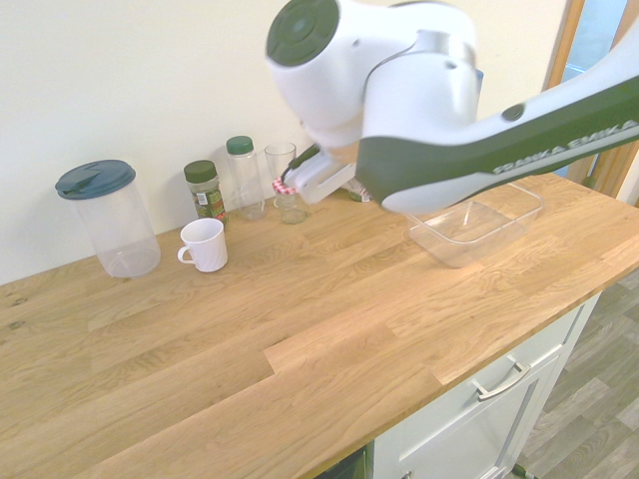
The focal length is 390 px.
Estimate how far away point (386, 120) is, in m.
0.311
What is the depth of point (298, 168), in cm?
47.1
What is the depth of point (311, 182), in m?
0.489
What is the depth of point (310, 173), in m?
0.480
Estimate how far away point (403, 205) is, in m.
0.325
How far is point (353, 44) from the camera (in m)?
0.304
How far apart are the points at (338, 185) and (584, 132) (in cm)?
32.7
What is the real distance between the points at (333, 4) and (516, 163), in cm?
18.4
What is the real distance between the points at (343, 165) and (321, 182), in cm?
3.6
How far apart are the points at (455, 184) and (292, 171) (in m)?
0.228
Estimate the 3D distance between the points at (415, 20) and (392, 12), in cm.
2.0
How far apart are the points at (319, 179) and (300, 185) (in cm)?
2.9
